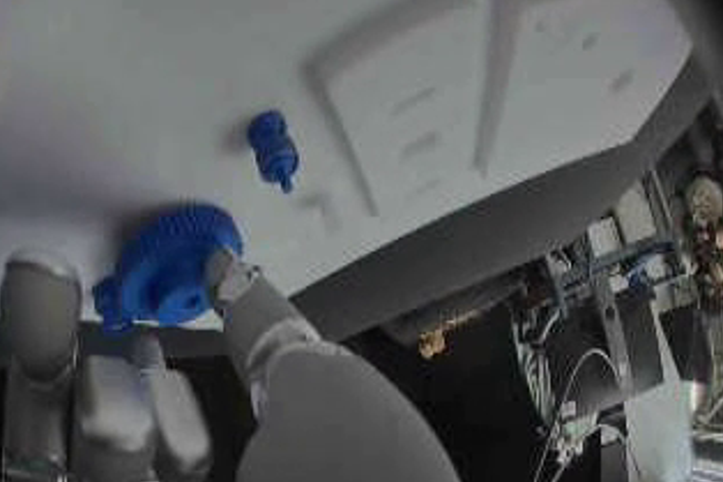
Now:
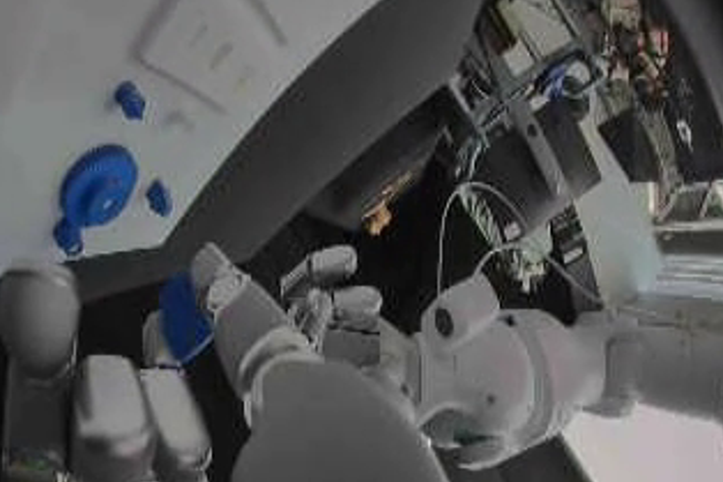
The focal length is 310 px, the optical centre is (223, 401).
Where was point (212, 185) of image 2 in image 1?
[312, 289]
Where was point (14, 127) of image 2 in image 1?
[46, 108]
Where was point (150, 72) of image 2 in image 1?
[322, 117]
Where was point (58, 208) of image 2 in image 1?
[107, 268]
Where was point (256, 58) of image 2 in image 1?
[445, 170]
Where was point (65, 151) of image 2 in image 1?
[137, 185]
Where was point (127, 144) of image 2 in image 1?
[236, 213]
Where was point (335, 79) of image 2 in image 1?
[484, 222]
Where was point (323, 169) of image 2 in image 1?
[417, 299]
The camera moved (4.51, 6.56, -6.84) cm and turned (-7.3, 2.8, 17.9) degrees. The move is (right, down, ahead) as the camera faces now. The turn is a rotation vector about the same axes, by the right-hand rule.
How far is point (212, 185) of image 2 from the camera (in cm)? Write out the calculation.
Match in image 1: (312, 289)
Lens distortion: too large to triangulate
Depth by eye ≈ 32.2 cm
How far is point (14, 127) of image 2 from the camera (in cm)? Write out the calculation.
Match in image 1: (46, 108)
Lens distortion: too large to triangulate
Depth by eye ≈ 11.5 cm
